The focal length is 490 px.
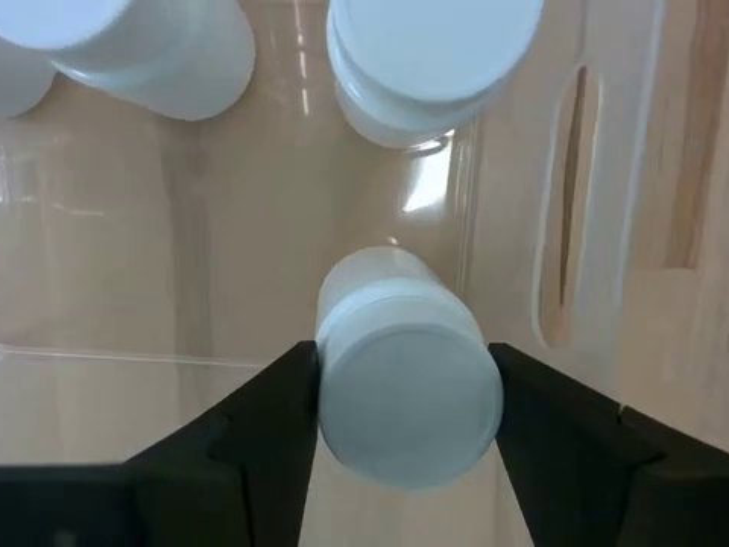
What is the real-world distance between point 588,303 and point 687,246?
0.122 feet

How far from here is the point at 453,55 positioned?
8.1 cm

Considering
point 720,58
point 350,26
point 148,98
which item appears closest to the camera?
point 350,26

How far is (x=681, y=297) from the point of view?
16.7 cm

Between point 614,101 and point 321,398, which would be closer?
point 321,398

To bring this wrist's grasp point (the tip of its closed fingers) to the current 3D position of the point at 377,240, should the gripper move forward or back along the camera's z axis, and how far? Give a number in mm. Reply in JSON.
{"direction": "forward", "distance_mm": 56}

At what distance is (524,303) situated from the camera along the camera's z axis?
0.168 m

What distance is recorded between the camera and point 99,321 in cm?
17.0

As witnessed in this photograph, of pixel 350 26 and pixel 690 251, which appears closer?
pixel 350 26

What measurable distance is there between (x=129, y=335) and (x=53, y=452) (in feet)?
0.180

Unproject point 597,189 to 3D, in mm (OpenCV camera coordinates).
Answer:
(77, -28, 163)

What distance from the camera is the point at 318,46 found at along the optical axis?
15.7 centimetres

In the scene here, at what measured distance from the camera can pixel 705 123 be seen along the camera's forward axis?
159 mm

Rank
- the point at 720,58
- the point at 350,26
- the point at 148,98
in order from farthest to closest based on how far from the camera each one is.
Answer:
the point at 720,58
the point at 148,98
the point at 350,26

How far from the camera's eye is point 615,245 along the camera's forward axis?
0.165 m

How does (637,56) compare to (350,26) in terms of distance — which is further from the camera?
(637,56)

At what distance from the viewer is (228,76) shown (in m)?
0.136

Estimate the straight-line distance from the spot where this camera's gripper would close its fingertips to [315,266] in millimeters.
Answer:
67

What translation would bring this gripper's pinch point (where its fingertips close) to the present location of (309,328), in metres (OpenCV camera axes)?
(-0.028, -0.001, 0.060)

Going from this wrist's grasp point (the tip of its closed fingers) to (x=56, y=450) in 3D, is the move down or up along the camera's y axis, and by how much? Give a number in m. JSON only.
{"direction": "down", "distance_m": 0.045}

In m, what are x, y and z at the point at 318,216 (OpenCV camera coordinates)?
(-0.016, -0.019, 0.165)

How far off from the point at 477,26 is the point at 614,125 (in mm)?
102

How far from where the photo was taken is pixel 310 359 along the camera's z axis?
95mm

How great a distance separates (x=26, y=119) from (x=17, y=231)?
3.8 cm

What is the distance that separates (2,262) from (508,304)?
0.175m

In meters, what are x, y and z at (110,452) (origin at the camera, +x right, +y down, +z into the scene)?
(-0.093, 0.065, 0.177)

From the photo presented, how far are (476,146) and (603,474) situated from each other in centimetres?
11.9
